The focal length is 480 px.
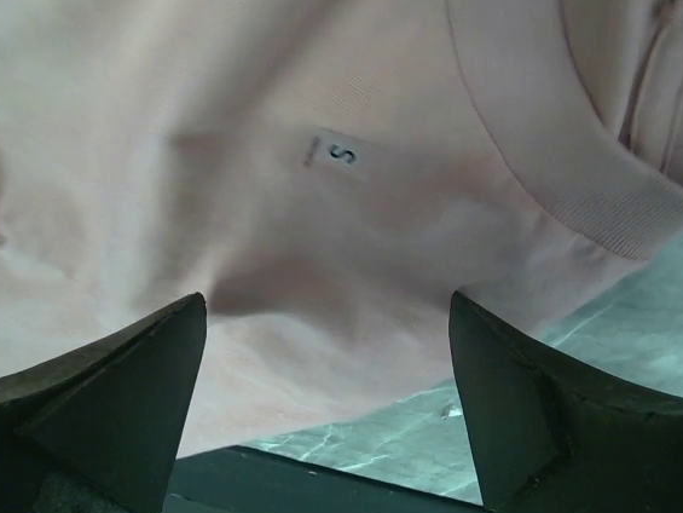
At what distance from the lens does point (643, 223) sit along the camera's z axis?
0.131 metres

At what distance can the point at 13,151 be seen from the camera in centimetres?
14.8

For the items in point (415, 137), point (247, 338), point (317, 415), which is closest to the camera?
point (415, 137)

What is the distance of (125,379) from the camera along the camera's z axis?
0.313 ft

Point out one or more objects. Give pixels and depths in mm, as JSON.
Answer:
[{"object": "size label", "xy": [335, 154], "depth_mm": 132}, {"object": "collar", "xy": [550, 142], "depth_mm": 120}]

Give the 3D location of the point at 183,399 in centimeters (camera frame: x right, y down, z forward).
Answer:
(-4.3, 3.9, 12.9)

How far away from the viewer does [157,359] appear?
111 mm

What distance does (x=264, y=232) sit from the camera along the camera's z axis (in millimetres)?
154

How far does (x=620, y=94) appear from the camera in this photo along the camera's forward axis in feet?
0.362

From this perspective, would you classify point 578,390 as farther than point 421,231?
No

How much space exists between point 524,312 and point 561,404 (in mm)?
90

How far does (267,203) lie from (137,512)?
0.086m

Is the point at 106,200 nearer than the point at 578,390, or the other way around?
the point at 578,390

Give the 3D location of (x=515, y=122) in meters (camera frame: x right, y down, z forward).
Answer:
(0.044, -0.034, 0.119)

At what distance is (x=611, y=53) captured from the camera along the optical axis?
10.5 cm

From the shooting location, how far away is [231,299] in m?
0.176

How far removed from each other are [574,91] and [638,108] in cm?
1.6

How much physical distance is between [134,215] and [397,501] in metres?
0.198
